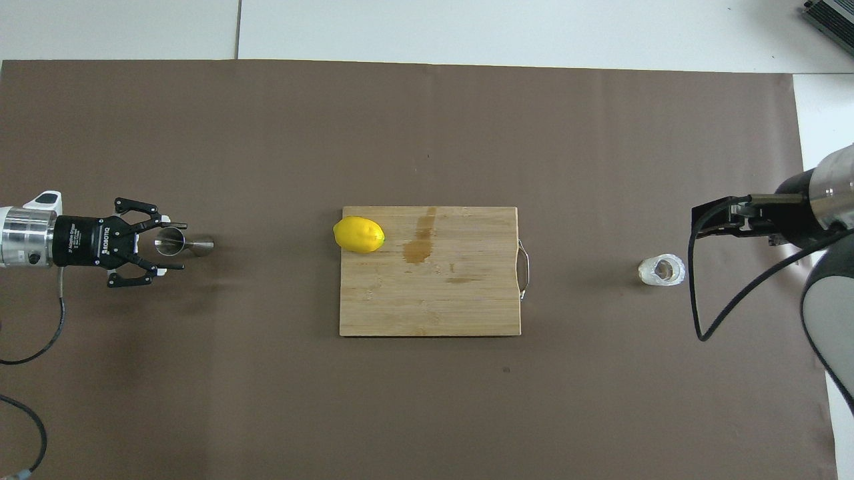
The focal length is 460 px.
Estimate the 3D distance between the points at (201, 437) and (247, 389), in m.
0.111
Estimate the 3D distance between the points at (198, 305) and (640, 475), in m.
0.865
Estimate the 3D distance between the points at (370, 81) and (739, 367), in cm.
89.9
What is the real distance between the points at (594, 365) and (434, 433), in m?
0.323
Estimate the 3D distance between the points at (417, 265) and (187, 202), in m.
0.465
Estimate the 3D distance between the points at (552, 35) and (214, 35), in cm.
69.5
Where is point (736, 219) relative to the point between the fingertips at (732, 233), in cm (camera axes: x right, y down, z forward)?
-6.3, -1.2, -10.0
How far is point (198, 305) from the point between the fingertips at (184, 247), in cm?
13.7
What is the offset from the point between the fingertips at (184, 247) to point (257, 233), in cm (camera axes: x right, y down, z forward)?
8.3, -2.5, 11.1
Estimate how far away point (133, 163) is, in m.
0.894
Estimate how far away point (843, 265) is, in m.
0.271
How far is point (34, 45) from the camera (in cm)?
93.5
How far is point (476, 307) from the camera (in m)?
0.849
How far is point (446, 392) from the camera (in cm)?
84.6
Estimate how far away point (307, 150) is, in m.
0.899
